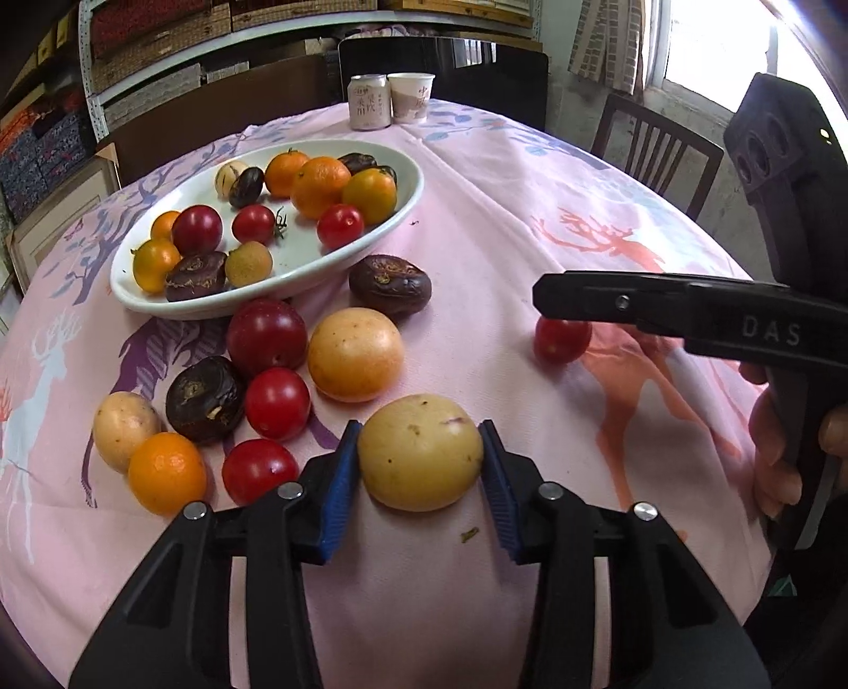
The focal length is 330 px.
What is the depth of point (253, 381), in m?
0.12
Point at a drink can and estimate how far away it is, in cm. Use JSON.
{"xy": [370, 103], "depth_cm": 37.5}
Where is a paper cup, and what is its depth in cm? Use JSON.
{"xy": [412, 96], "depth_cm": 38.5}
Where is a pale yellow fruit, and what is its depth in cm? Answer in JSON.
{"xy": [421, 450], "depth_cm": 9.3}
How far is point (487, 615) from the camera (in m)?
0.08
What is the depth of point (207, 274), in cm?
15.5
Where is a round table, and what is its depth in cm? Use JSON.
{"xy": [529, 176], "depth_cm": 27.9}
